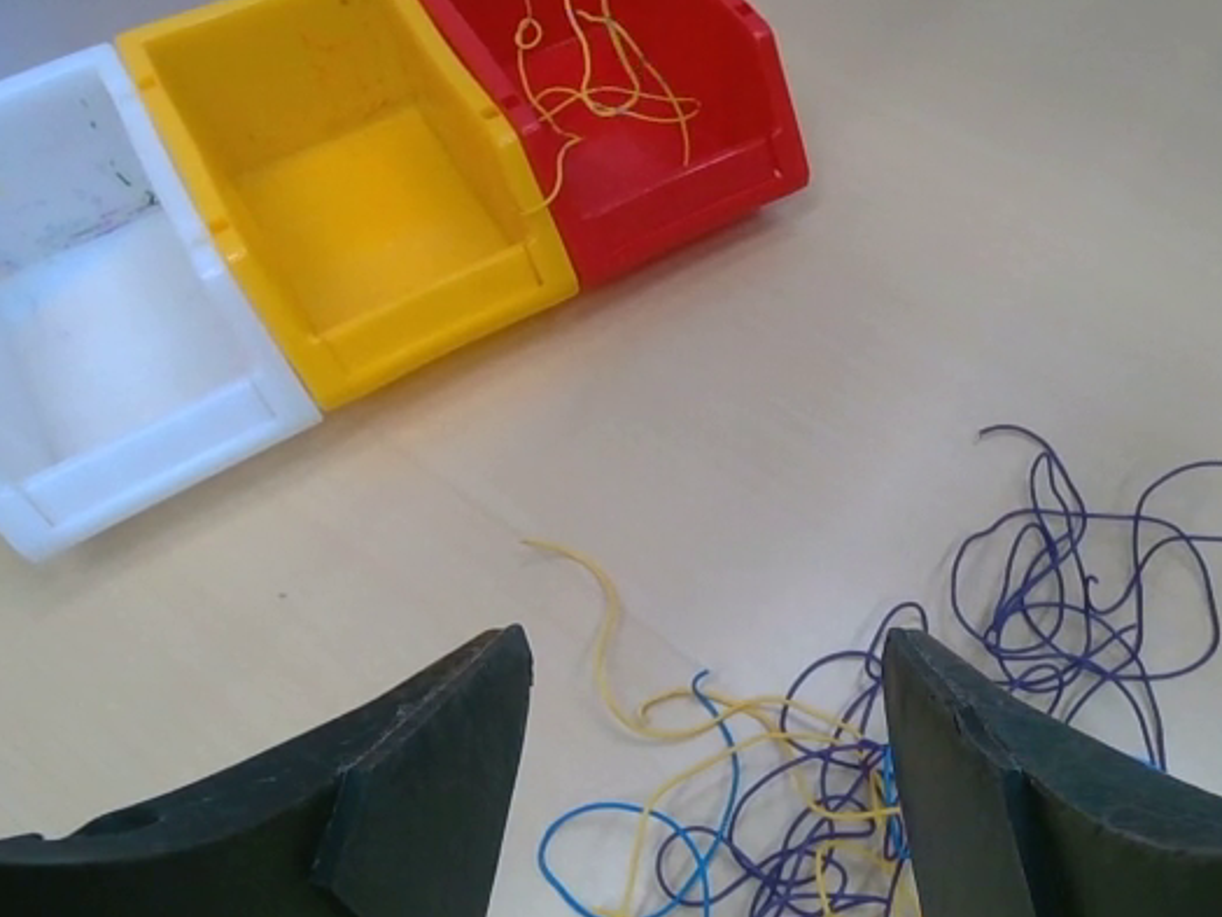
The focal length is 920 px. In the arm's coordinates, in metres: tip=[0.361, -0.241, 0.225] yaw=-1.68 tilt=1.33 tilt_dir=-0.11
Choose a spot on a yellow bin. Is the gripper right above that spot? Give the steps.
Yellow bin: pixel (362, 183)
Where the gripper would land: (730, 829)
Error right in the picture ≈ -0.182 m
Error up in the picture ≈ 0.309 m
Picture right, in the arm's axes = (cos(yaw), sin(yaw)) = (cos(-1.68), sin(-1.68)) = (-0.109, -0.994)
Picture up, in the arm's axes = (-sin(yaw), cos(yaw)) = (0.994, -0.109)
Move = error right * picture right + error up * picture up = -0.182 * (-0.109, -0.994) + 0.309 * (0.994, -0.109) = (0.327, 0.147) m
New position = tip + move = (0.361, -0.241) + (0.327, 0.147) = (0.688, -0.094) m
Length of the move = sqrt(0.327^2 + 0.147^2) = 0.359 m
Lined up (within 0.02 m)? 0.359 >= 0.02, so no
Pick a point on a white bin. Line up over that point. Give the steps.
White bin: pixel (138, 379)
Where the gripper would land: (730, 829)
Error right in the picture ≈ -0.266 m
Error up in the picture ≈ 0.196 m
Picture right, in the arm's axes = (cos(yaw), sin(yaw)) = (cos(-1.68), sin(-1.68)) = (-0.109, -0.994)
Picture up, in the arm's axes = (-sin(yaw), cos(yaw)) = (0.994, -0.109)
Move = error right * picture right + error up * picture up = -0.266 * (-0.109, -0.994) + 0.196 * (0.994, -0.109) = (0.224, 0.243) m
New position = tip + move = (0.361, -0.241) + (0.224, 0.243) = (0.585, 0.002) m
Length of the move = sqrt(0.224^2 + 0.243^2) = 0.330 m
Lined up already (within 0.02 m)? 0.330 >= 0.02, so no
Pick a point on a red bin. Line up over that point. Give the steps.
Red bin: pixel (642, 89)
Where the gripper would land: (730, 829)
Error right in the picture ≈ -0.043 m
Error up in the picture ≈ 0.366 m
Picture right, in the arm's axes = (cos(yaw), sin(yaw)) = (cos(-1.68), sin(-1.68)) = (-0.109, -0.994)
Picture up, in the arm's axes = (-sin(yaw), cos(yaw)) = (0.994, -0.109)
Move = error right * picture right + error up * picture up = -0.043 * (-0.109, -0.994) + 0.366 * (0.994, -0.109) = (0.368, 0.003) m
New position = tip + move = (0.361, -0.241) + (0.368, 0.003) = (0.729, -0.238) m
Length of the move = sqrt(0.368^2 + 0.003^2) = 0.368 m
Lined up already (within 0.02 m)? 0.368 >= 0.02, so no
